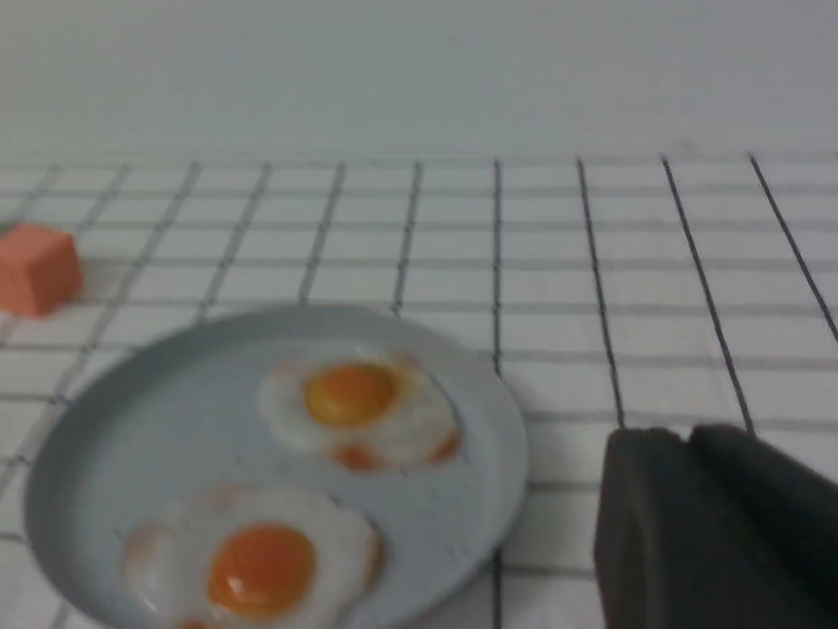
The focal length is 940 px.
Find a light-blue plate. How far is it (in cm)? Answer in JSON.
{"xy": [161, 434], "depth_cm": 39.1}
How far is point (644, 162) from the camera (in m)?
0.55
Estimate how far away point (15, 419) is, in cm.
41.3
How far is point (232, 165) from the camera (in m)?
0.61
